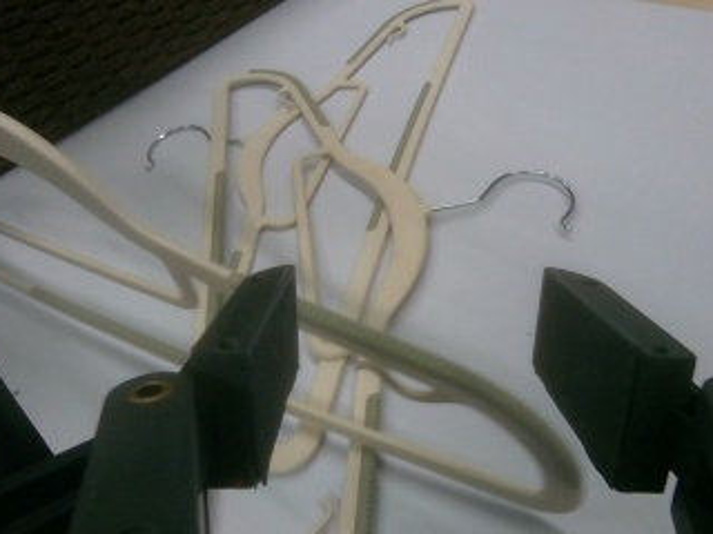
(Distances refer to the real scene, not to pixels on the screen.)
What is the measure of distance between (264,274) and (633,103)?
12.00 inches

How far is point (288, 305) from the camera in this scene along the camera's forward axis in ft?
0.311

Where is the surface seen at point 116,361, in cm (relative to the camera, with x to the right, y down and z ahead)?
(-12.3, 4.9, 25.3)

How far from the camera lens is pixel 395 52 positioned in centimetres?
39.8

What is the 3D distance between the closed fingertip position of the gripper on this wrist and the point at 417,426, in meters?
0.109

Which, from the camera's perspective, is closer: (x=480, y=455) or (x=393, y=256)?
(x=480, y=455)

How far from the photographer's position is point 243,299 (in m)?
0.087

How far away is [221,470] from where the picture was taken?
7.1 centimetres

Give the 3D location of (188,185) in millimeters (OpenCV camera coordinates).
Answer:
(-115, -56, 336)

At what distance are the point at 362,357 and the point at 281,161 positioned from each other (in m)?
0.167

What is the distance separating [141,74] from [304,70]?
0.476ft

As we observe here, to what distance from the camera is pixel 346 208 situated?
0.292 m

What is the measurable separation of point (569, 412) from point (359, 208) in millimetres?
216

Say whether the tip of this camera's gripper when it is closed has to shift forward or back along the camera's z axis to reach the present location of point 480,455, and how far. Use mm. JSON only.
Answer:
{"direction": "forward", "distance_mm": 78}

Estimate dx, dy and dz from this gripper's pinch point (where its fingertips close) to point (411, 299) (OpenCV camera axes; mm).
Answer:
(15, 10, 130)

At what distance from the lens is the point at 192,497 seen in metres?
0.049

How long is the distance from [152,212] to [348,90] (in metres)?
0.171

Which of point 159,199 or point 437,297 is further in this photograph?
point 159,199

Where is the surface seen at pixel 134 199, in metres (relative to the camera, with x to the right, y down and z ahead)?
(-0.152, -0.047, 0.338)

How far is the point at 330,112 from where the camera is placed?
0.360m

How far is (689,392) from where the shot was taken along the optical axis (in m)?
0.067

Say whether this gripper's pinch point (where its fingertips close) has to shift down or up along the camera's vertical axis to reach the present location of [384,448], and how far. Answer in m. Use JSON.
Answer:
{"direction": "down", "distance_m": 0.068}

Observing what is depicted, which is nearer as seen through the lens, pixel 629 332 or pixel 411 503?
pixel 629 332

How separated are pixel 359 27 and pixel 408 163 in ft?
0.659

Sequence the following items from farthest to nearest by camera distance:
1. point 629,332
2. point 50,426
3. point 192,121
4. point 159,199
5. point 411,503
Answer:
point 192,121 → point 159,199 → point 50,426 → point 411,503 → point 629,332

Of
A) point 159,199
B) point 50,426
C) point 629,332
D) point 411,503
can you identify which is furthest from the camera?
point 159,199

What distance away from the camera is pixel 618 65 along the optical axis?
332 millimetres
